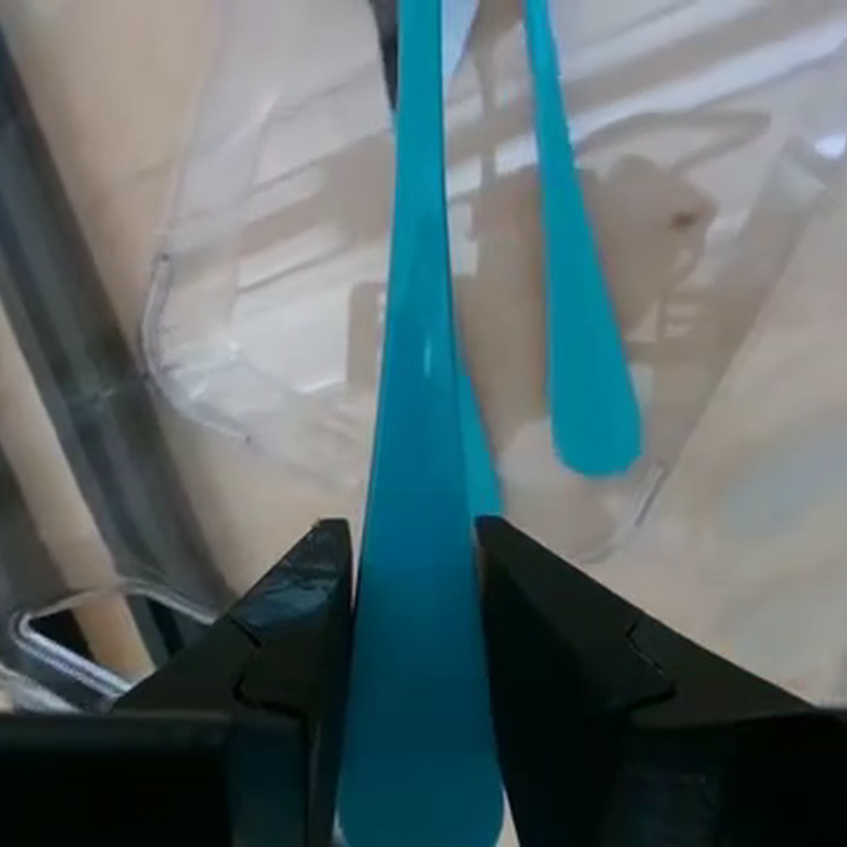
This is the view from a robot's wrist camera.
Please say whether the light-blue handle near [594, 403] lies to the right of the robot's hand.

Yep

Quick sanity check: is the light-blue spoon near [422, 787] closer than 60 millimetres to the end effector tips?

Yep

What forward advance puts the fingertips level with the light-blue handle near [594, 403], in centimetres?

8.4

